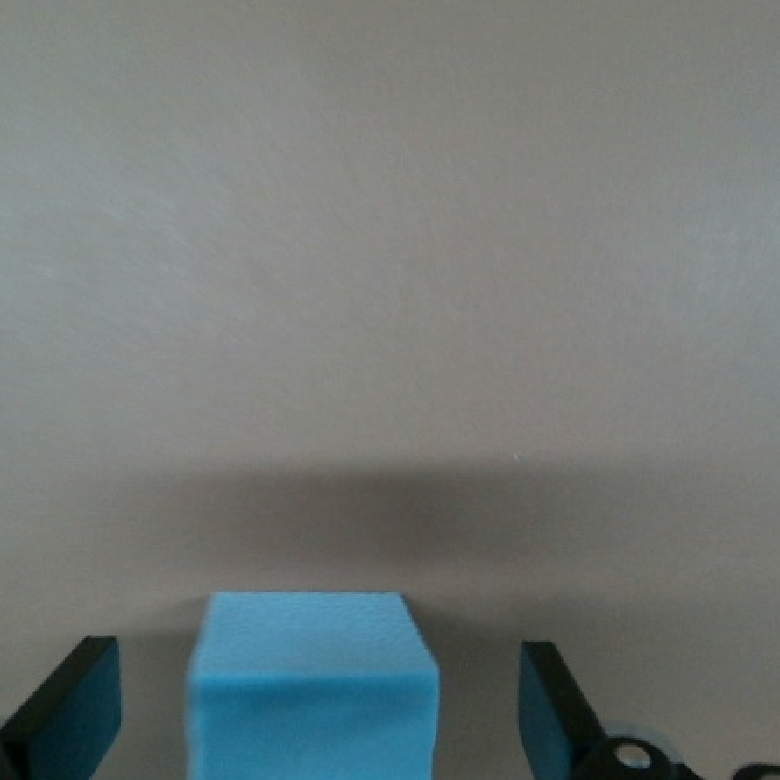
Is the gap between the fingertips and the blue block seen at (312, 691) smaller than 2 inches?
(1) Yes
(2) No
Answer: (1)
